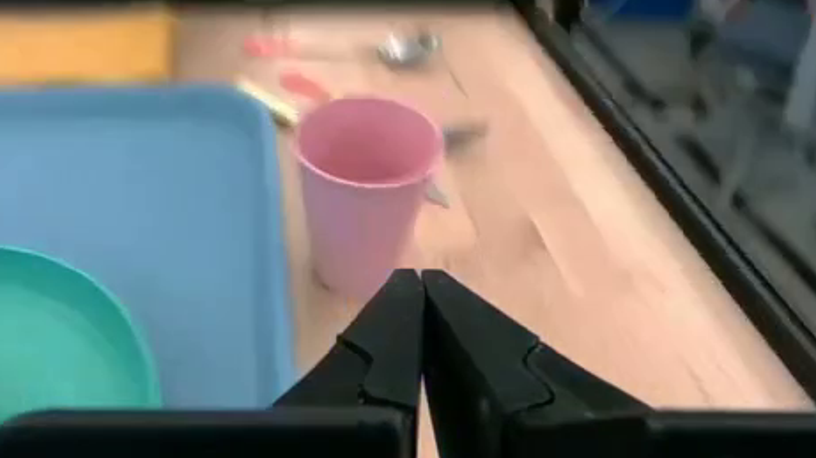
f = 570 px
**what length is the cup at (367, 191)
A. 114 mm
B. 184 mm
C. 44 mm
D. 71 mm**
A.

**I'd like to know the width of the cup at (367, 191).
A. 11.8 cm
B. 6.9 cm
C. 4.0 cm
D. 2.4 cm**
B.

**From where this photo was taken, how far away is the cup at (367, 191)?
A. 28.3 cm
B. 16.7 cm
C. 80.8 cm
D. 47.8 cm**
A.

